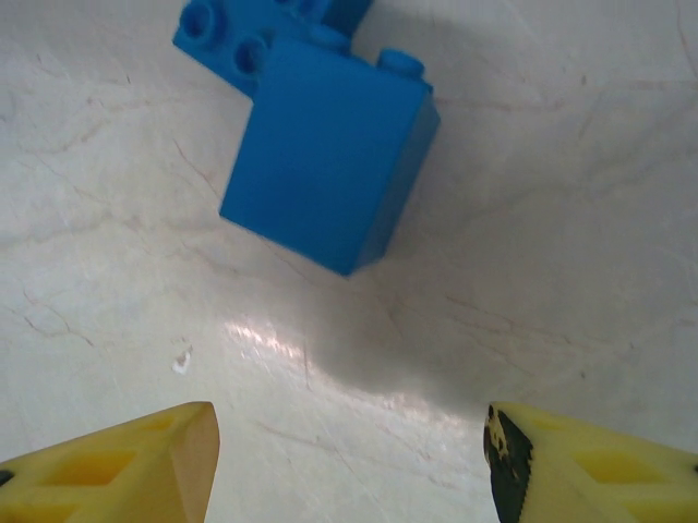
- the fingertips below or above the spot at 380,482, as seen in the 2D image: above
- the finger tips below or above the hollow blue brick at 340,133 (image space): below
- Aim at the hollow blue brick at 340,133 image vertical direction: up
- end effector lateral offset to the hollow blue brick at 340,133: left 0.002 metres
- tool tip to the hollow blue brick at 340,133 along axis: 0.015 metres
